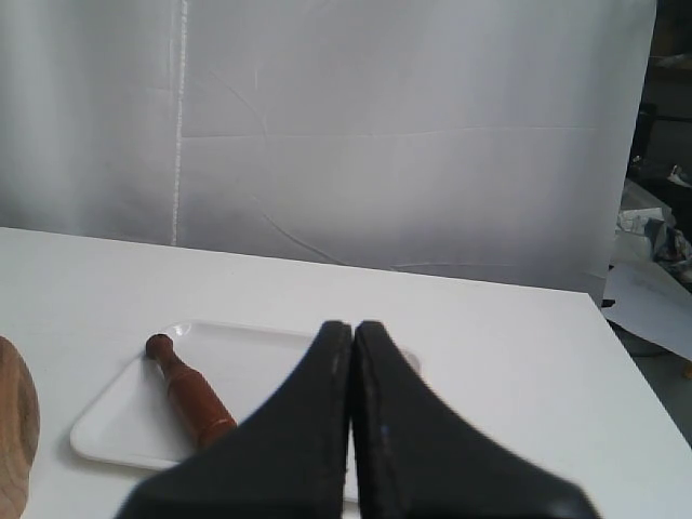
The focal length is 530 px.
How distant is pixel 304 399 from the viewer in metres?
0.08

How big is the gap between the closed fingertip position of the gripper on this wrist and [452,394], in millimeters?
396

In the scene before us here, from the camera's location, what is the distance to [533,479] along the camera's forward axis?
58 millimetres

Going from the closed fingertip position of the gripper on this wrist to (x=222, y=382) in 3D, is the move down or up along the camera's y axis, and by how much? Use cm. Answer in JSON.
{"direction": "down", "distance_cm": 9.5}

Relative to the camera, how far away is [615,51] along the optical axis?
2.312 feet

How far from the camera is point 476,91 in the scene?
0.74 meters

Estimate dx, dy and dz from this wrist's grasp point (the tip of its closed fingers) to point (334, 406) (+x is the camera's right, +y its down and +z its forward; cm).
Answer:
(-0.3, -0.8, -4.0)

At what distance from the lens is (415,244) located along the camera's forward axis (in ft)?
2.68

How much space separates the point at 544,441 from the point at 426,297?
256 millimetres

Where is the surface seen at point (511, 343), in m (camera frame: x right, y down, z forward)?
(0.182, 0.115, 0.584)

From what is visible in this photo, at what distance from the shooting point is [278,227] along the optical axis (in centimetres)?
82.9

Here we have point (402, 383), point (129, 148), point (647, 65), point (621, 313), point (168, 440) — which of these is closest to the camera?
point (402, 383)

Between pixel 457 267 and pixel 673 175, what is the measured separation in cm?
401.9

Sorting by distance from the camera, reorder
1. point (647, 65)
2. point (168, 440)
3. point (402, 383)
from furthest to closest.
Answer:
1. point (647, 65)
2. point (168, 440)
3. point (402, 383)

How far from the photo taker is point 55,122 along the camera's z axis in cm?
79.7

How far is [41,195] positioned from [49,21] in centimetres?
26.0

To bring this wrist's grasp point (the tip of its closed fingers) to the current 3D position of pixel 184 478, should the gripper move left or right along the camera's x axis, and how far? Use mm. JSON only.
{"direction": "left", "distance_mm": 19}

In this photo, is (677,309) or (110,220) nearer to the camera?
(110,220)

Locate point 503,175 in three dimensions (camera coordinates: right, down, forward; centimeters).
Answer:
(22.8, -9.0, 77.1)

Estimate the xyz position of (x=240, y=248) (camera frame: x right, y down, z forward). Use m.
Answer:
(-0.166, 0.016, 0.846)

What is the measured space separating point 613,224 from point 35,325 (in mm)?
741

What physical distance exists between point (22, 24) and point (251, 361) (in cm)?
60.0

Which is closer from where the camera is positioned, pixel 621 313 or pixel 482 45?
pixel 482 45

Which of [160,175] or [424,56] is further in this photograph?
[160,175]

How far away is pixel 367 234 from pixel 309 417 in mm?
745

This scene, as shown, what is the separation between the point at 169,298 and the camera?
2.037ft

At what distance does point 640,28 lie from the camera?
0.69 m
